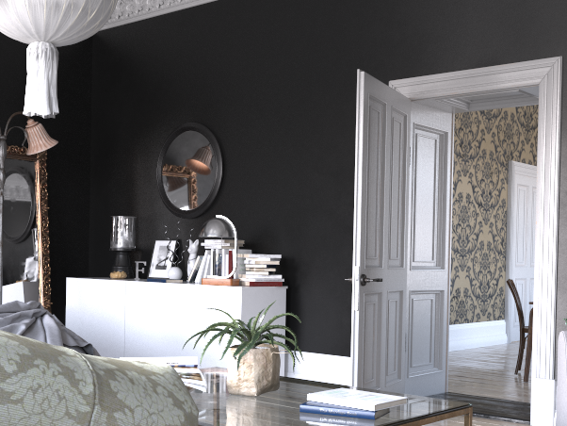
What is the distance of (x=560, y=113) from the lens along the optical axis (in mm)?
5723

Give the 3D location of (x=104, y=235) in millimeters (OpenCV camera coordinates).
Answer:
(-1921, 240, 8949)

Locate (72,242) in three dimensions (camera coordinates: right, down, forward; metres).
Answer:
(-2.26, 0.32, 8.96)

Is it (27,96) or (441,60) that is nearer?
(27,96)

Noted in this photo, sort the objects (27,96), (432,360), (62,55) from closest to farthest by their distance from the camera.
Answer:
1. (27,96)
2. (432,360)
3. (62,55)

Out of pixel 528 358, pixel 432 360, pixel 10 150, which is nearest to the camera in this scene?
pixel 432 360

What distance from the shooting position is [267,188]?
745 cm

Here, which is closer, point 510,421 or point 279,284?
point 510,421

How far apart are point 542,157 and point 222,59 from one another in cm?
332

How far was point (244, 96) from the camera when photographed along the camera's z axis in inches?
303

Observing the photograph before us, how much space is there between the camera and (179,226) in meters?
8.18

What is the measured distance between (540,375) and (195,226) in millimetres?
3644

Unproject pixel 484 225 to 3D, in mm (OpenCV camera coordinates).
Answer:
(2671, 172, 11104)

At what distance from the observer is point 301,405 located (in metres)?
3.00

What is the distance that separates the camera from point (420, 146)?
6.76 meters

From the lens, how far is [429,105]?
6706mm

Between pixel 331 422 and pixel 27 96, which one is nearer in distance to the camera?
pixel 331 422

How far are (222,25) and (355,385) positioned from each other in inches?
154

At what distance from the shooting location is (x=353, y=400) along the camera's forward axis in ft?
9.79

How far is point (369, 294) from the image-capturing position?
18.8 ft

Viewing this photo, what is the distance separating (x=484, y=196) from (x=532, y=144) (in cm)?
168

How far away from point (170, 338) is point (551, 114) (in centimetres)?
363

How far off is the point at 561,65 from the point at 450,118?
1.41 m
